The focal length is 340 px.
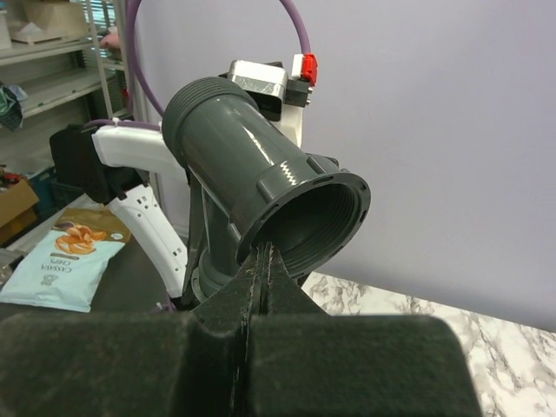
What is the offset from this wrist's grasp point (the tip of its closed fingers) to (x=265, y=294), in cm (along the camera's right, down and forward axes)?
(0.2, 0.3, -5.6)

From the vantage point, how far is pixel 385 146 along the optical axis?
66.5 centimetres

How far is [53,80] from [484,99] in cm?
269.6

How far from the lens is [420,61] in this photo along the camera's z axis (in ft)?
1.872

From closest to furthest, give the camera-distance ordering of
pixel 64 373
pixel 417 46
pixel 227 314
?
pixel 64 373, pixel 227 314, pixel 417 46

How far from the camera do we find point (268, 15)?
1.955ft

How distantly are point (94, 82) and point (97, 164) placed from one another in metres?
2.310

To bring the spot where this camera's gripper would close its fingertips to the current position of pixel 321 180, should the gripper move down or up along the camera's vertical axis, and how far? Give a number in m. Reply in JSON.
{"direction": "up", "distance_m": 0.032}

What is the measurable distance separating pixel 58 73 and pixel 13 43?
1.477 ft

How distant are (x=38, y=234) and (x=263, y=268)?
38.70 inches

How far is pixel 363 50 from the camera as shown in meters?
0.586

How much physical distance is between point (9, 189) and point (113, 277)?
56.28 inches

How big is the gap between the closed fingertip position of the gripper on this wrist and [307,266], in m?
0.035

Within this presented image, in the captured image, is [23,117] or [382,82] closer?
[382,82]

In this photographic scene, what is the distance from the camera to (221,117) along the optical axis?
0.171 m

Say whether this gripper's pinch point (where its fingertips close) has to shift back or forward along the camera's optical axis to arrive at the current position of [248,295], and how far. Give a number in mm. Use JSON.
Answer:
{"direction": "back", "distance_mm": 58}

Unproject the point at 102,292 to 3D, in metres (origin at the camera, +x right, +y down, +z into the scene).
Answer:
(-0.388, 0.179, 0.741)

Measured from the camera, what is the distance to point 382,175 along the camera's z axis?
699mm

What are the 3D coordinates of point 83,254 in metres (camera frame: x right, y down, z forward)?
(-0.443, 0.100, 0.762)

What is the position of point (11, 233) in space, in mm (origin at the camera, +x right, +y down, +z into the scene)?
(-1471, 125, 1846)

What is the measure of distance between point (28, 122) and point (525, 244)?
269.8 centimetres

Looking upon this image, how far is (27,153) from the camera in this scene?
2236mm

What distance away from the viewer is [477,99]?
0.578m

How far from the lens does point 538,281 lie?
731mm

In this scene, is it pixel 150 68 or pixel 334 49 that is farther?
pixel 150 68

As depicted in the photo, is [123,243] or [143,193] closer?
[143,193]

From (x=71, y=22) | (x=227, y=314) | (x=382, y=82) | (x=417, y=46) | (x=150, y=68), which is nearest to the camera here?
(x=227, y=314)
